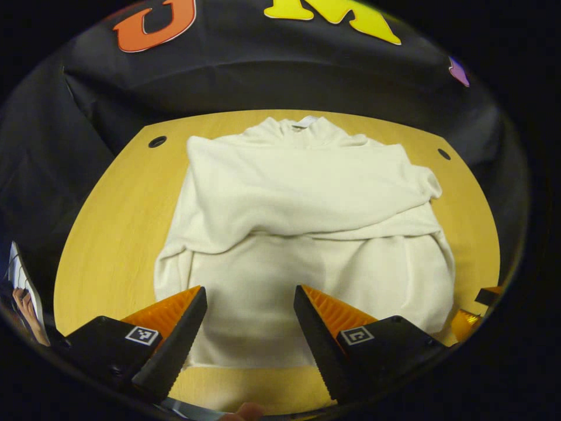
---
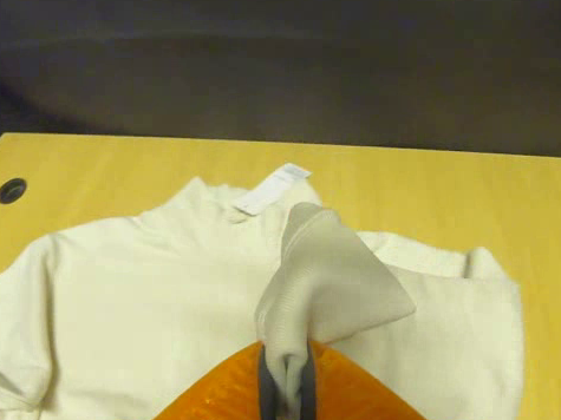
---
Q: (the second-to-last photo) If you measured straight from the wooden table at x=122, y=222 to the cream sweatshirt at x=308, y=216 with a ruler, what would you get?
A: 31.3 cm
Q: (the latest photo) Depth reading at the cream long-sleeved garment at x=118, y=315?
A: 33.8 cm
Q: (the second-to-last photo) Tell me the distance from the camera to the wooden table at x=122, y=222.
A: 24.3 cm
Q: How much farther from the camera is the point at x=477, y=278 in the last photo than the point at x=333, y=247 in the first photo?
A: 13.2 cm
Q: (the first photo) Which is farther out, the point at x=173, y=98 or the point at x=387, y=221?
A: the point at x=173, y=98
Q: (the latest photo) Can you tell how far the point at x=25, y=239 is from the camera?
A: 41.2 cm
